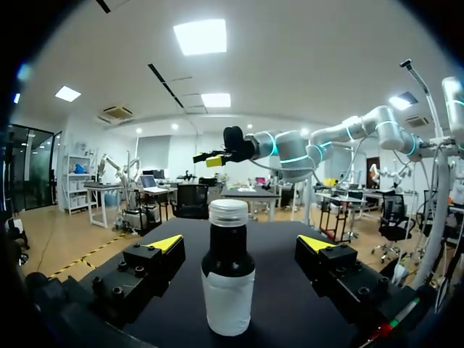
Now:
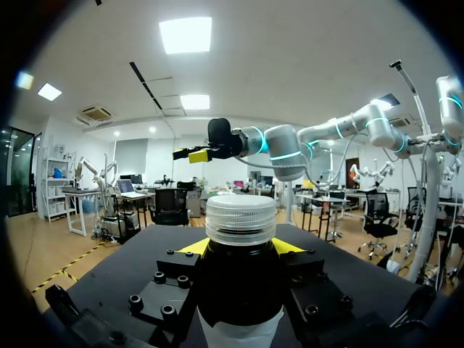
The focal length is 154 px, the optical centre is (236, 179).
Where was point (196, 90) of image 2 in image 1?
[216, 89]
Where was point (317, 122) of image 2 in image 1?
[335, 121]
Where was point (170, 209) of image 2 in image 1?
[192, 203]
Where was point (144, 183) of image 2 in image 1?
[166, 178]
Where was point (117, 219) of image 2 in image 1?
[138, 212]
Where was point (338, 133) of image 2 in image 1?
[349, 136]
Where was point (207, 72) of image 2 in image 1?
[226, 72]
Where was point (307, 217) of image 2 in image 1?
[325, 215]
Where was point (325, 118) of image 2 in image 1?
[344, 116]
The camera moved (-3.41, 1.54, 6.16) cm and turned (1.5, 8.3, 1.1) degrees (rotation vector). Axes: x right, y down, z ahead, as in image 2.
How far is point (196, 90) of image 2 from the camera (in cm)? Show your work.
Same point in image 1: (216, 89)
Lens distortion: too large to triangulate
Estimated depth: about 218.6 cm
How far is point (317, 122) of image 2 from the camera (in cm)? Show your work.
Same point in image 1: (335, 121)
Lens distortion: too large to triangulate
Estimated depth: about 329.4 cm
